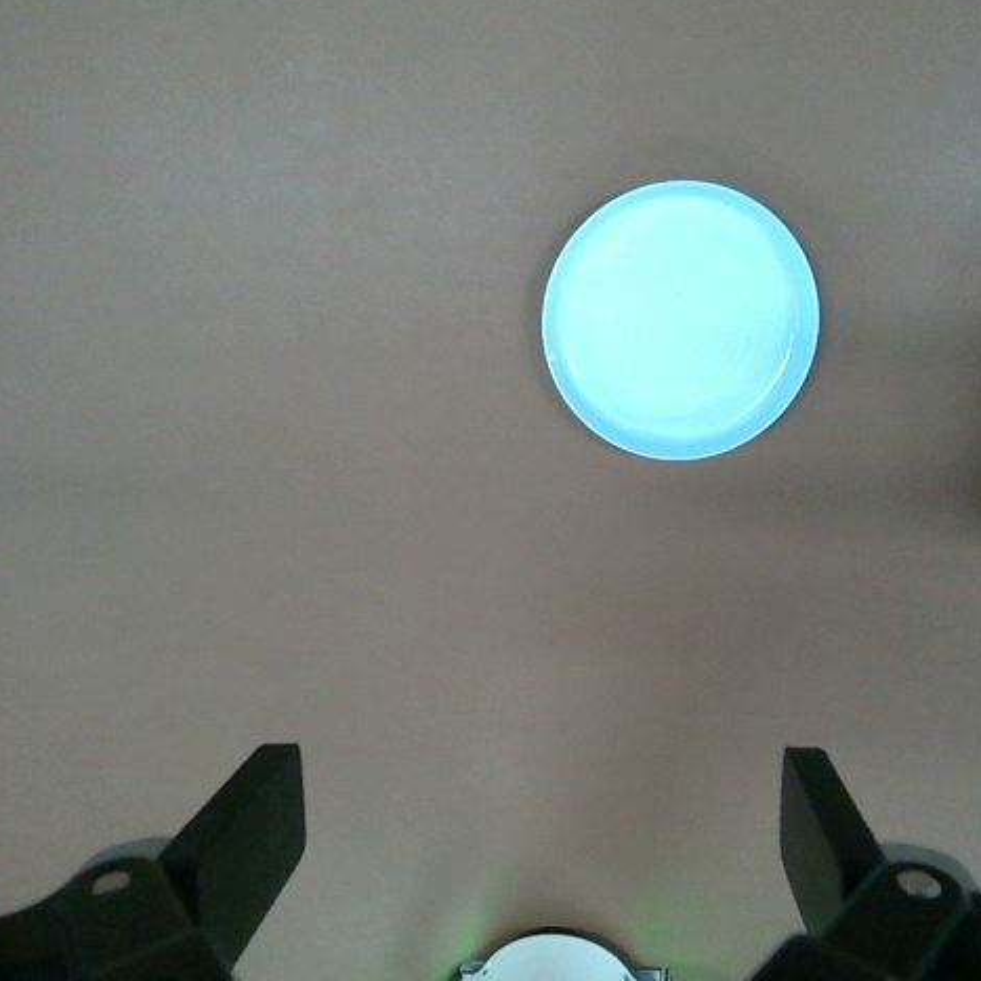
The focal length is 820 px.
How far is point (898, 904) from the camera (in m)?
0.101
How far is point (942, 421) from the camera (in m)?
0.573
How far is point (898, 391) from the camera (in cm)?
56.9
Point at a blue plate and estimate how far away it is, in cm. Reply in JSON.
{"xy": [681, 299], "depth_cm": 55.3}
